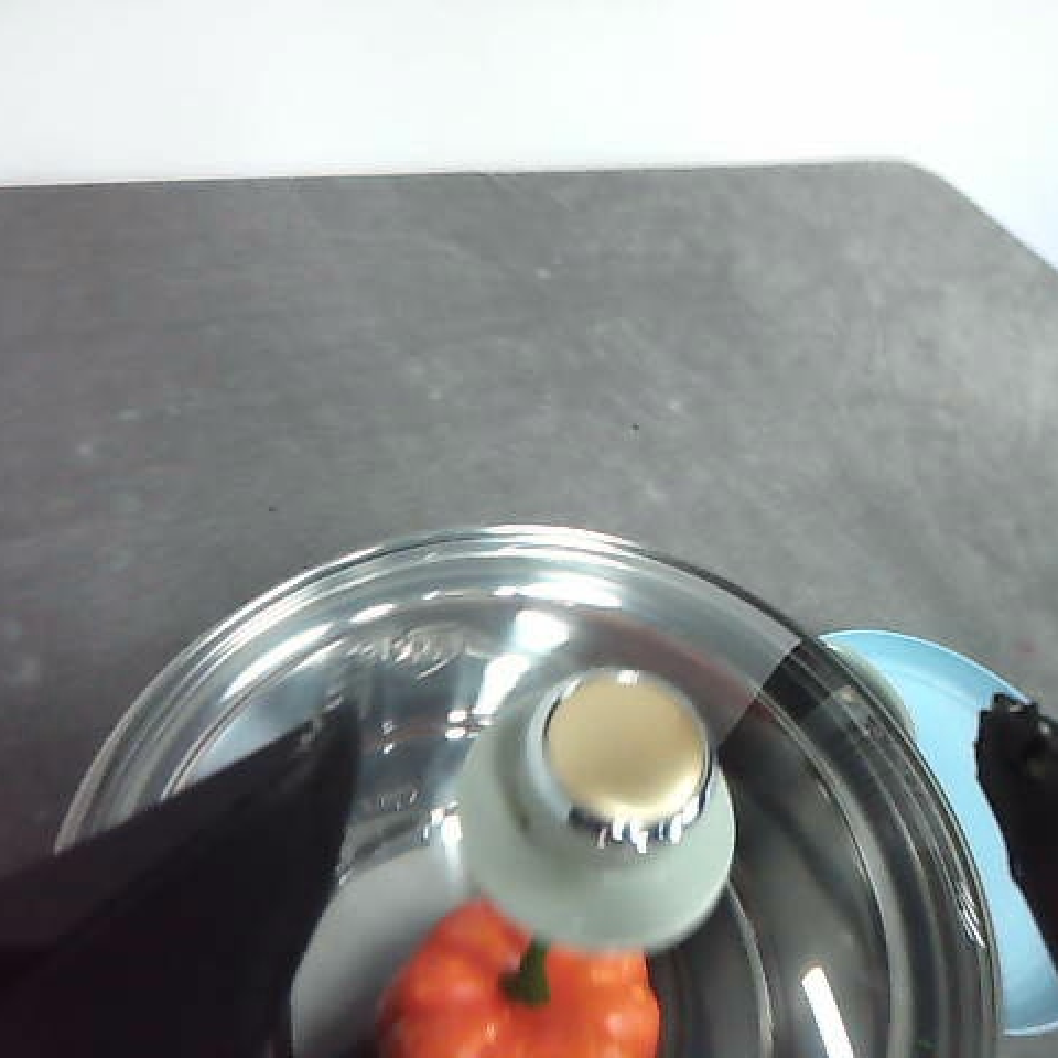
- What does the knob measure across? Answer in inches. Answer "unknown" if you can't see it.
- 2.6 inches
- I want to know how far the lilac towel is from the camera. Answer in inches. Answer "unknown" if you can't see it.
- unknown
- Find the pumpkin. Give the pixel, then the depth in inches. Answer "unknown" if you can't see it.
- (521,1003), 11.2 inches
